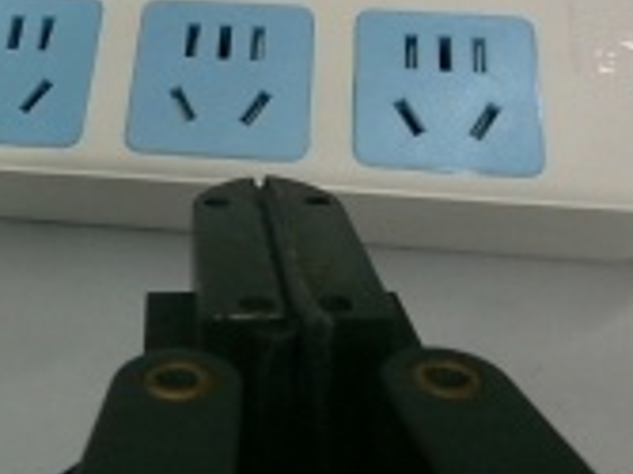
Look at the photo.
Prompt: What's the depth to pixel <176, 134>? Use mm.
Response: Approx. 151mm.

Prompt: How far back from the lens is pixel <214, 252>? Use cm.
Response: Approx. 9cm.

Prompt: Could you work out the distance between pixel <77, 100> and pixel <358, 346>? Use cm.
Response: Approx. 9cm.

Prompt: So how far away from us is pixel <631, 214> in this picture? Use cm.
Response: Approx. 15cm.

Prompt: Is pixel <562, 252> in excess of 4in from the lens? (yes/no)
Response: Yes.

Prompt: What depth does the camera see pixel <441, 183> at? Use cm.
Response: Approx. 15cm.

